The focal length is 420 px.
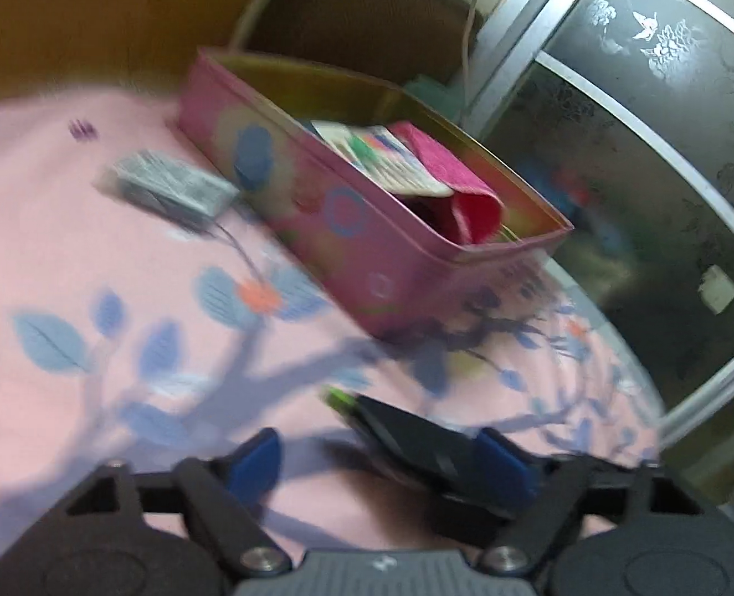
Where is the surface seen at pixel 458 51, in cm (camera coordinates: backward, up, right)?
(-56.7, 39.6, 14.0)

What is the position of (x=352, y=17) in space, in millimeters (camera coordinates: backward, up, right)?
(-413, 335, -20)

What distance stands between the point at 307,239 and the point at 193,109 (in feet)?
0.55

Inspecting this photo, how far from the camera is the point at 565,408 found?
29.1cm

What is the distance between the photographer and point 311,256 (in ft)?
0.85

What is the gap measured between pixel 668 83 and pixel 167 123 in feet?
2.17

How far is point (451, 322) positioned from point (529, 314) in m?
0.12

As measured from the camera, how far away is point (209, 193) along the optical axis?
0.807 ft

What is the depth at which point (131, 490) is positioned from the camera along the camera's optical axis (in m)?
0.07

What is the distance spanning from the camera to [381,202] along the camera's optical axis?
0.22 m

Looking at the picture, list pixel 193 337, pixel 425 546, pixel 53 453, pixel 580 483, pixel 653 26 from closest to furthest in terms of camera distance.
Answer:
1. pixel 580 483
2. pixel 53 453
3. pixel 425 546
4. pixel 193 337
5. pixel 653 26

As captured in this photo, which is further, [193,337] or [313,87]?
[313,87]

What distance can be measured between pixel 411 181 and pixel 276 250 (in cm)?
10.1

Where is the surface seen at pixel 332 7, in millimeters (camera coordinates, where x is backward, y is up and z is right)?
(-386, 331, -42)

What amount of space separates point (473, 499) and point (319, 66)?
1.454 feet

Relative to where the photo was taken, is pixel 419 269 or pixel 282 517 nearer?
pixel 282 517

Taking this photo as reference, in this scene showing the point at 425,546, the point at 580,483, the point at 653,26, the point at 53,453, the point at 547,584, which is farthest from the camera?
the point at 653,26

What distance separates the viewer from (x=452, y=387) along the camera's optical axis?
245mm

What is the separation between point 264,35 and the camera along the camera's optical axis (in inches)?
14.99

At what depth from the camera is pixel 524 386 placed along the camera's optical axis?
0.924 ft

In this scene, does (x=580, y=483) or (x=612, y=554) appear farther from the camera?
(x=580, y=483)

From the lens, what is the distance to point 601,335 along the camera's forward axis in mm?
427

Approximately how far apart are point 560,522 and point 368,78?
52.1cm
